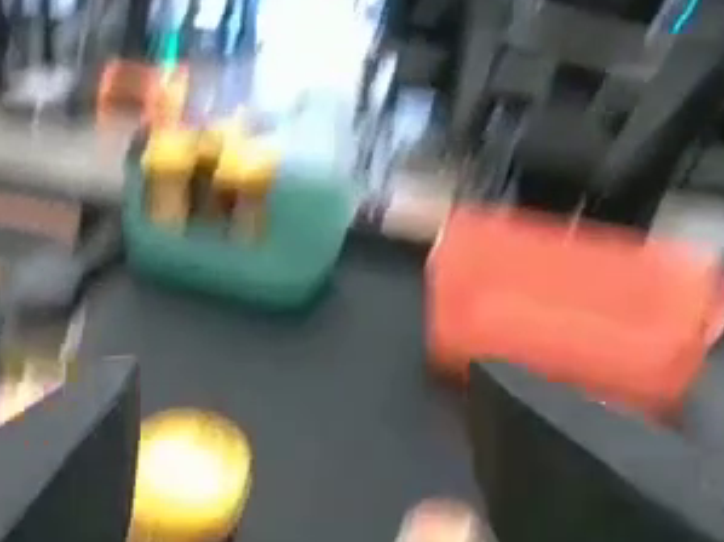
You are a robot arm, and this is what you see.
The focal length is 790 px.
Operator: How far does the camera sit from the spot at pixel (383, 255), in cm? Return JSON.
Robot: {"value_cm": 82.3}
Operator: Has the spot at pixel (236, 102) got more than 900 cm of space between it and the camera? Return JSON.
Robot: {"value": false}
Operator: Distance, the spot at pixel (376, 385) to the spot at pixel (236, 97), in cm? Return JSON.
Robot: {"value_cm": 373.5}
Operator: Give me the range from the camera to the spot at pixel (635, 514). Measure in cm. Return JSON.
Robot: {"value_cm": 7.9}
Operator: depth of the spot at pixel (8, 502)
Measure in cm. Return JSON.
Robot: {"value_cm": 6.5}
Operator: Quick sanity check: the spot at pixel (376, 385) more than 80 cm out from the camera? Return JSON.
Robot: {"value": false}
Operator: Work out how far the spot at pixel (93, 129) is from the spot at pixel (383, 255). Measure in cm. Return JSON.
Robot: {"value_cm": 370.6}
